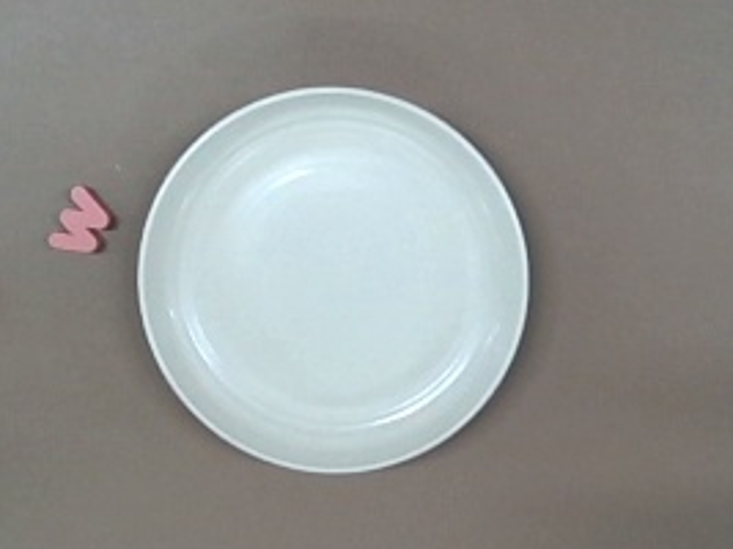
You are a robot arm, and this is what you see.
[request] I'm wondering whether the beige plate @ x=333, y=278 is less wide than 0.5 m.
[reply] Yes.
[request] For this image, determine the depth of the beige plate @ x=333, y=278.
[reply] 22.0 in.
